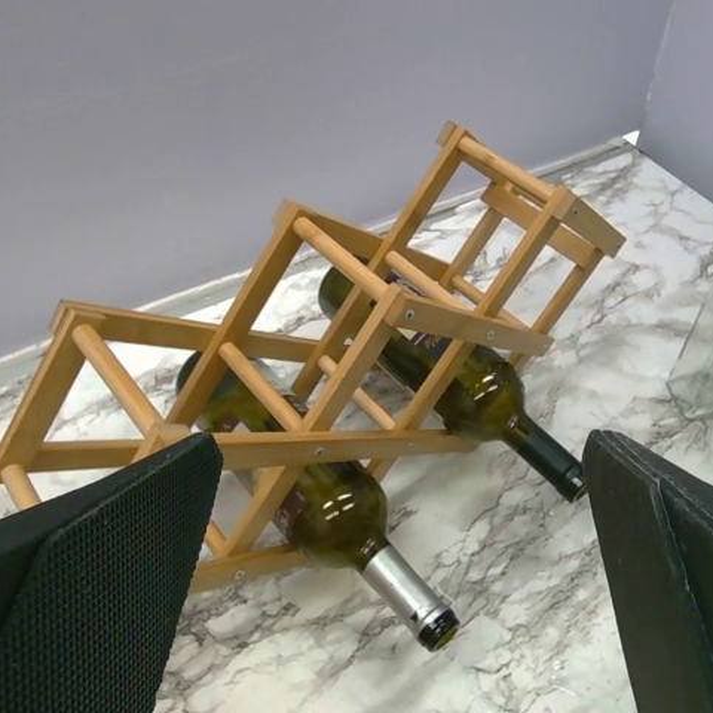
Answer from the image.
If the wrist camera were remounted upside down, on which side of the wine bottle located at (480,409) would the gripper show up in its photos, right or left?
Right.
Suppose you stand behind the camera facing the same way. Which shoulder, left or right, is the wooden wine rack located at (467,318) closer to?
Right.
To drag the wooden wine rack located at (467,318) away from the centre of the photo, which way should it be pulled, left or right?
Right.
